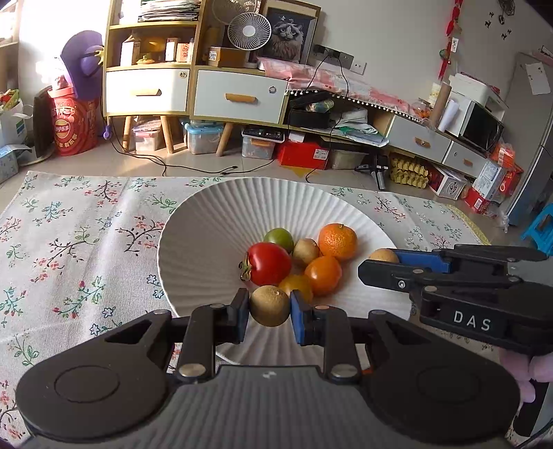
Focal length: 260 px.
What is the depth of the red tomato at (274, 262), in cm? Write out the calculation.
True span: about 3.3 cm
Edge pixels: (250, 264), (291, 262)
Apparent span = sqrt((291 - 250)^2 + (264 - 262)^2) = 41 px
Distance = focal length * true span / apparent span = 260 * 3.3 / 41 = 20.9 cm
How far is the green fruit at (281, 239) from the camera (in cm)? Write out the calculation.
True span: about 2.6 cm
Edge pixels: (267, 232), (294, 245)
Apparent span = sqrt((294 - 267)^2 + (245 - 232)^2) = 30 px
Distance = focal length * true span / apparent span = 260 * 2.6 / 30 = 22.5 cm
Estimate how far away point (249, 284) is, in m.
0.205
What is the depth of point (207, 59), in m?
0.826
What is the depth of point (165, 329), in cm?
8.5
